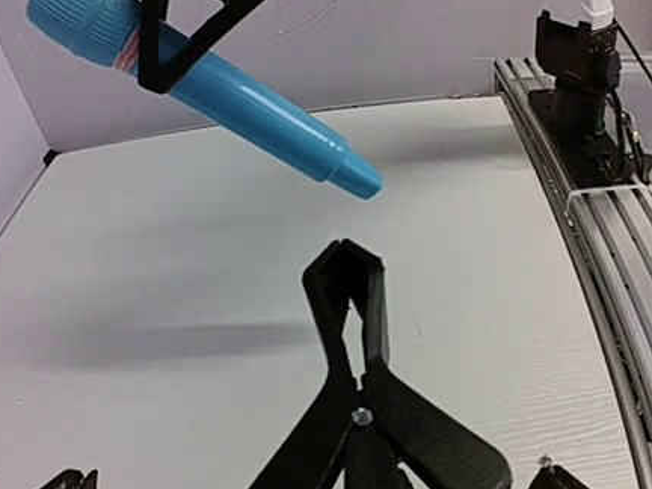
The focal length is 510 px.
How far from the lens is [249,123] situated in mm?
276

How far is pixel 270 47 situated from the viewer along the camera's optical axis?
26.89 inches

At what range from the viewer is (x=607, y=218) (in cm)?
45.0

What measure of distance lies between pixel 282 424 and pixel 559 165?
394mm

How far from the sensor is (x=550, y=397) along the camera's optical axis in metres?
0.345

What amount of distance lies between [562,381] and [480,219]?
193mm

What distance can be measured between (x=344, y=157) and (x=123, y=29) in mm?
146

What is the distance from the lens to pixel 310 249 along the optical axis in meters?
0.505

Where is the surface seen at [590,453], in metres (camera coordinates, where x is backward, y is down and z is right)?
(-0.306, 0.145, 0.185)

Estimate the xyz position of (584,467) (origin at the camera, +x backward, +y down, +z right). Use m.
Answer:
(-0.300, 0.152, 0.178)

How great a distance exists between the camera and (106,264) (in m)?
0.540

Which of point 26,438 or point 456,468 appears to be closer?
point 456,468

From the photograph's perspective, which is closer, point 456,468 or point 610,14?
point 456,468

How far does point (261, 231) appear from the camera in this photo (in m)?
0.536

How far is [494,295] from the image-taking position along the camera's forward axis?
424mm

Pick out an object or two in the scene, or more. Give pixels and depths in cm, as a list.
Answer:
- blue microphone [207,77]: 26.1 cm

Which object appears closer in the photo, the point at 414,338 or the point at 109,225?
the point at 414,338

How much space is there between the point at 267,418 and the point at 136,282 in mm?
225
